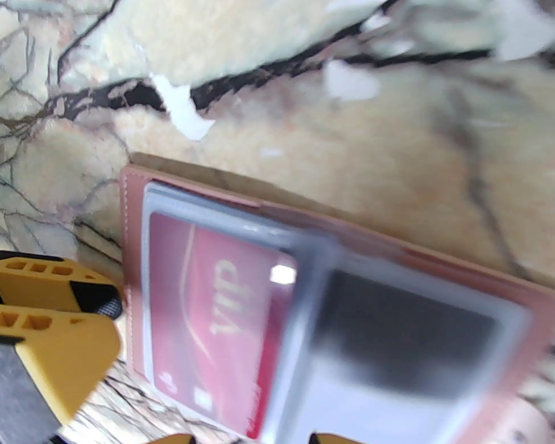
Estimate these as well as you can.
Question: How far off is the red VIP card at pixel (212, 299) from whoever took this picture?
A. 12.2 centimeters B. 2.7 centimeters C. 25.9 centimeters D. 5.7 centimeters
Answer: A

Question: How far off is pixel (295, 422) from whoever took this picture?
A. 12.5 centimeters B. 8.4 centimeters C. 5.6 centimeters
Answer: A

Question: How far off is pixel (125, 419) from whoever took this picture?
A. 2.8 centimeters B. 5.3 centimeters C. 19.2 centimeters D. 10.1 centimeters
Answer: C

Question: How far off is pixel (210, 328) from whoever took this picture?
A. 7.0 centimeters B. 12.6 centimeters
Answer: B

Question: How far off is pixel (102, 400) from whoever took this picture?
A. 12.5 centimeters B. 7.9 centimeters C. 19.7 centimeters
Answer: C

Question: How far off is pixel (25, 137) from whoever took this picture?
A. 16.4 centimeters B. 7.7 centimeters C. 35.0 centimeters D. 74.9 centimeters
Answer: A

